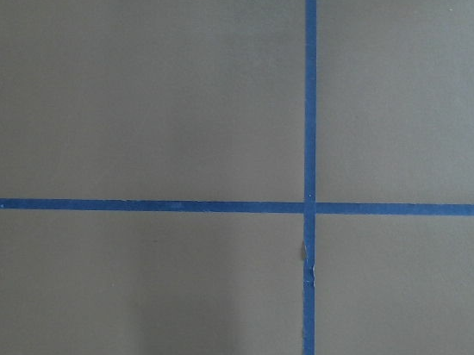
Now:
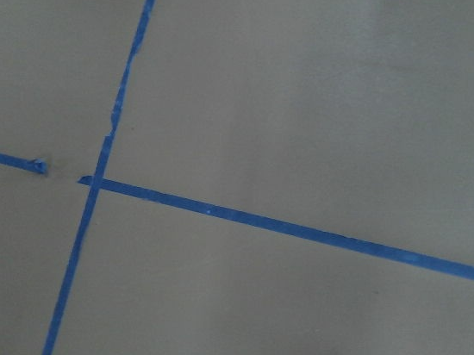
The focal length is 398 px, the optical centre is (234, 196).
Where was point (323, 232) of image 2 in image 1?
[103, 201]
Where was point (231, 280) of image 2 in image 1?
[35, 261]
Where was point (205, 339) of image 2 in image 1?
[23, 316]
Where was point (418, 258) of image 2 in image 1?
[181, 204]
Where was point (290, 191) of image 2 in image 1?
[69, 172]
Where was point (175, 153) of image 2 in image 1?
out of view
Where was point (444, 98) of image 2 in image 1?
[179, 66]
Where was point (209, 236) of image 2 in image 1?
[8, 227]
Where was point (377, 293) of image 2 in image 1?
[155, 241]
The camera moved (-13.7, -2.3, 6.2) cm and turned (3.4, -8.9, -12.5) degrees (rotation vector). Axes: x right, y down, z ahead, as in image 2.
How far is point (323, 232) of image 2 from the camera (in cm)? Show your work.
Same point in image 1: (103, 201)
Lens distortion: small
Corrected for the turn = (103, 201) rotated by (-3.4, 8.9, 12.5) degrees = (168, 203)
Parallax in x = 168 - 323 = -155 px
Pixels from centre = 168 - 234 = -66 px
Depth = (focal length * move right - pixels from centre * move ahead) / parallax = (398 * (-13.7) - (-66) * 6.2) / (-155) = (-5452.6 - (-409.2)) / (-155) = -5043.4 / (-155) = 32.5 cm
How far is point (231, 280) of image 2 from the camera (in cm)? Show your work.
Same point in image 1: (35, 261)
Lens distortion: small
Corrected for the turn = (35, 261) rotated by (-3.4, 8.9, 12.5) degrees = (95, 245)
Parallax in x = 95 - 231 = -136 px
Pixels from centre = 95 - 234 = -139 px
Depth = (focal length * move right - pixels from centre * move ahead) / parallax = (398 * (-13.7) - (-139) * 6.2) / (-136) = (-5452.6 - (-861.8)) / (-136) = -4590.8 / (-136) = 33.8 cm
